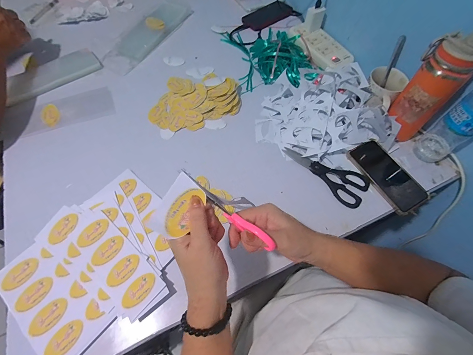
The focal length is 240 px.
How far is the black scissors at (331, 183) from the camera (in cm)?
51.9
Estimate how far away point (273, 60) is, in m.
0.671
